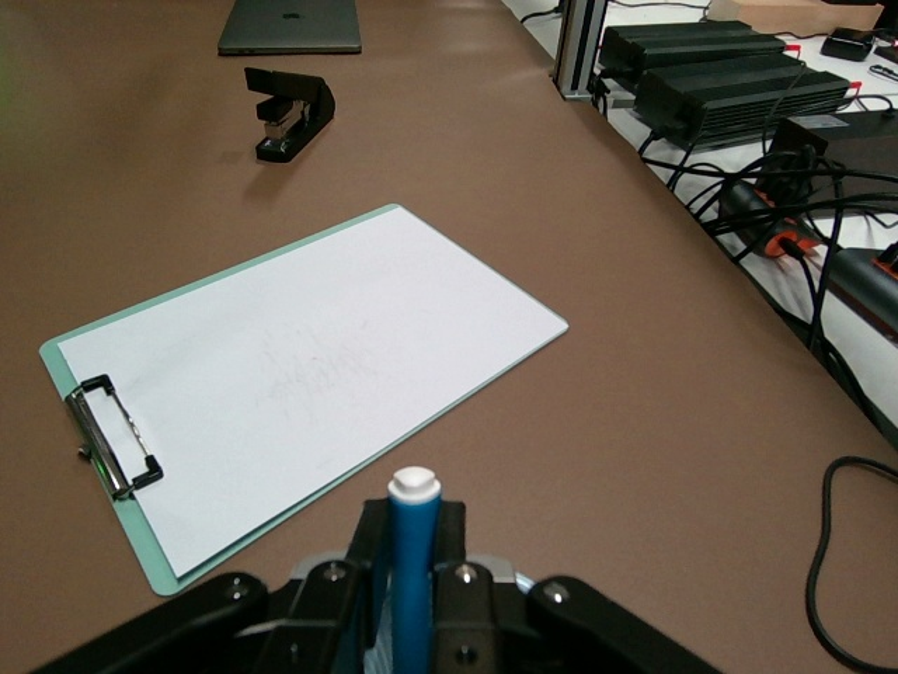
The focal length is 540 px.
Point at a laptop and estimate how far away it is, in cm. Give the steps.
Location: (263, 27)
Edges: (223, 28), (357, 25)
Apparent span = sqrt((357 - 223)^2 + (28 - 25)^2) = 134 px
Real span ≈ 21.3 cm
Depth = focal length * real span / apparent span = 540 * 21.3 / 134 = 85.8 cm
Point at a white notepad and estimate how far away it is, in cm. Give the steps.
Location: (272, 375)
Edges: (148, 443), (490, 269)
Apparent span = sqrt((490 - 148)^2 + (443 - 269)^2) = 384 px
Real span ≈ 27.9 cm
Depth = focal length * real span / apparent span = 540 * 27.9 / 384 = 39.2 cm
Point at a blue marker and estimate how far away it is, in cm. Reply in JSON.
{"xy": [413, 487], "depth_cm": 14.2}
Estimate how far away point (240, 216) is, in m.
0.50
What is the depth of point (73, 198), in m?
0.51
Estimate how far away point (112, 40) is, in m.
0.83
